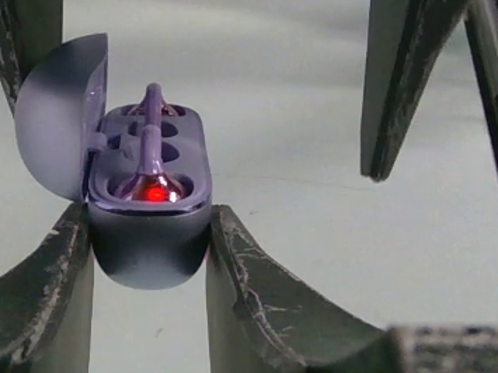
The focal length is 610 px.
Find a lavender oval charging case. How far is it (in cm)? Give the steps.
Pixel: (107, 159)
Edge pixels: (48, 54), (201, 260)
Apparent size = sqrt((201 - 48)^2 + (260 - 54)^2) = 257 px
Actual size: about 5.9 cm
Distance = focal length * actual size / apparent size = 610 * 5.9 / 257 = 14.0 cm
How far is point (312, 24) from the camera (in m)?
0.542
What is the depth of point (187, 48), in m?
0.525
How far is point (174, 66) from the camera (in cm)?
51.5
